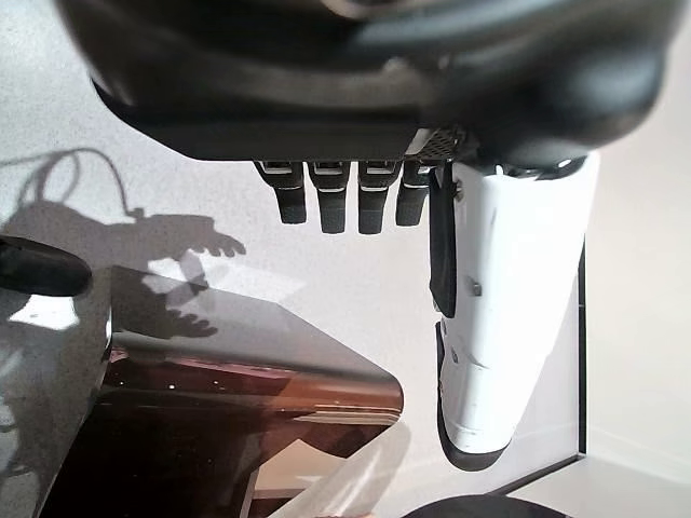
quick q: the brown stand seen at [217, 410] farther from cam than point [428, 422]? Nope
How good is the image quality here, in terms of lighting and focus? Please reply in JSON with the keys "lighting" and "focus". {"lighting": "bright, with strong shadows and some washed-out white areas", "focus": "somewhat soft, with the closest dark part blurry"}
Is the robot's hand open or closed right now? Open, with fingers extended
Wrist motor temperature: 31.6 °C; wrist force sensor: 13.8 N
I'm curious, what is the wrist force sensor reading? The wrist force sensor reads 13.8 N.
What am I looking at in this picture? It's a close view past a dark robot hand with black fingers and a white robot limb, over a pale surface with a glossy brown object and robot-shaped shadows.
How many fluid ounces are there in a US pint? There are 16 US fluid ounces in a US pint.
